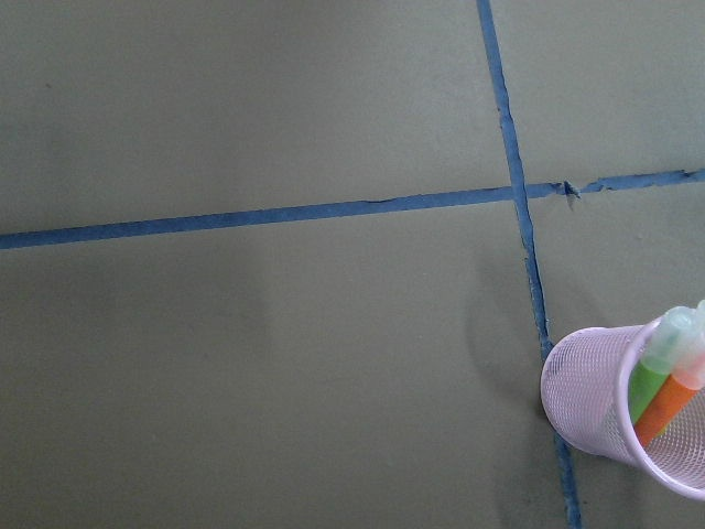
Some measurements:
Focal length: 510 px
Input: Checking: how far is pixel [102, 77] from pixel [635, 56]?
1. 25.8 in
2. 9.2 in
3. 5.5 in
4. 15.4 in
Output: 4.
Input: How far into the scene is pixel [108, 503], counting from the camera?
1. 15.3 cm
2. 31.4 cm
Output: 2.
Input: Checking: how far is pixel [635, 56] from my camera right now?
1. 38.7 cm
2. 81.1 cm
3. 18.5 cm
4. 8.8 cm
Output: 1.
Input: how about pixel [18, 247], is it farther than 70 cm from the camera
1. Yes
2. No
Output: 2.
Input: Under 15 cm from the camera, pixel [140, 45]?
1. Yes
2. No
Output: 2.
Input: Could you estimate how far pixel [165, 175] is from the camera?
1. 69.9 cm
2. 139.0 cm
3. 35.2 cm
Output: 3.
